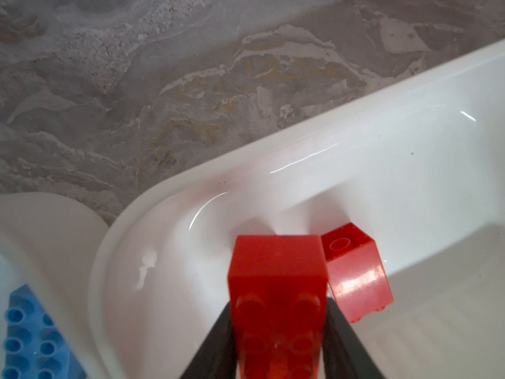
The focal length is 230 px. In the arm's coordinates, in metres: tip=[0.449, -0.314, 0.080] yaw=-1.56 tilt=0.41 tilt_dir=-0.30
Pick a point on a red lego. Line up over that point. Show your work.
Red lego: at (278, 278)
Spot straight below the gripper: (280, 309)
Gap right in the image ≈ -0.004 m
Gap up in the image ≈ 0.024 m
Image right, in the arm's axes = (cos(yaw), sin(yaw)) = (cos(-1.56), sin(-1.56)) = (0.011, -1.000)
Image up, in the arm's axes = (-sin(yaw), cos(yaw)) = (1.000, 0.011)
Move = gap right · image right + gap up · image up = -0.004 · (0.011, -1.000) + 0.024 · (1.000, 0.011) = (0.024, 0.004) m
Target = tip + move = (0.449, -0.314) + (0.024, 0.004) = (0.473, -0.310) m
Length of the move = √(0.024² + 0.004²) = 0.024 m
Lined up already (within 0.02 m)? 0.024 ≥ 0.02, so no
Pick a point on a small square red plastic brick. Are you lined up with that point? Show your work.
Small square red plastic brick: at (359, 282)
Spot straight below the gripper: (280, 309)
Gap right in the image ≈ 0.047 m
Gap up in the image ≈ -0.005 m, ignoring height (the point only appears above the landing spot because of the viewpoint)
Image right, in the arm's axes = (cos(yaw), sin(yaw)) = (cos(-1.56), sin(-1.56)) = (0.011, -1.000)
Image up, in the arm's axes = (-sin(yaw), cos(yaw)) = (1.000, 0.011)
Move = gap right · image right + gap up · image up = 0.047 · (0.011, -1.000) + (-0.005) · (1.000, 0.011) = (-0.004, -0.047) m
Target = tip + move = (0.449, -0.314) + (-0.004, -0.047) = (0.445, -0.361) m
Length of the move = √((-0.004)² + (-0.047)²) = 0.047 m
Lined up (within 0.02 m)? 0.047 ≥ 0.02, so no
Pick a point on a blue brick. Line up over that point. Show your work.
Blue brick: at (41, 357)
Spot straight below the gripper: (280, 309)
Gap right in the image ≈ -0.124 m
Gap up in the image ≈ -0.039 m
Image right, in the arm's axes = (cos(yaw), sin(yaw)) = (cos(-1.56), sin(-1.56)) = (0.011, -1.000)
Image up, in the arm's axes = (-sin(yaw), cos(yaw)) = (1.000, 0.011)
Move = gap right · image right + gap up · image up = -0.124 · (0.011, -1.000) + (-0.039) · (1.000, 0.011) = (-0.040, 0.124) m
Target = tip + move = (0.449, -0.314) + (-0.040, 0.124) = (0.409, -0.190) m
Length of the move = √((-0.040)² + 0.124²) = 0.130 m
Lined up already (within 0.02 m)? 0.130 ≥ 0.02, so no
